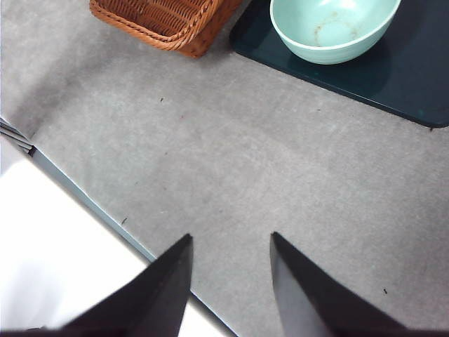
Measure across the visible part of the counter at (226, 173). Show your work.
Real span ≈ 34.5 cm
Edge pixels: (226, 26), (226, 322)
Span in pixels = 322 - 26 = 296 px
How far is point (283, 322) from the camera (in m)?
0.104
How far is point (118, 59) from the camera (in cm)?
45.6
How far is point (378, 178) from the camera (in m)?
0.291
